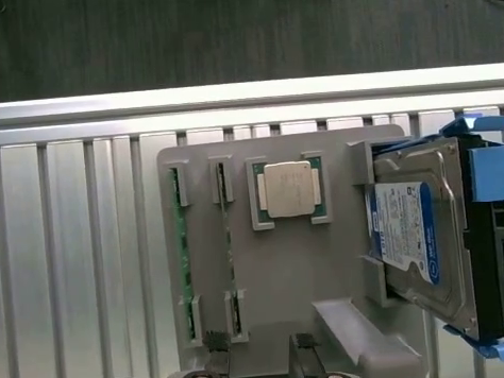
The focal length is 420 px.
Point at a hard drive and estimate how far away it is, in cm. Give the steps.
Location: (439, 235)
Opposite edges: (436, 139), (445, 322)
Apparent size = sqrt((445 - 436)^2 + (322 - 139)^2) = 183 px
Physical size: about 10.1 cm
Depth = focal length * physical size / apparent size = 420 * 10.1 / 183 = 23.2 cm
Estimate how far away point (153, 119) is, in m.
0.356
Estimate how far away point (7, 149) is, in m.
0.352
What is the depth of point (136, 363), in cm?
35.2
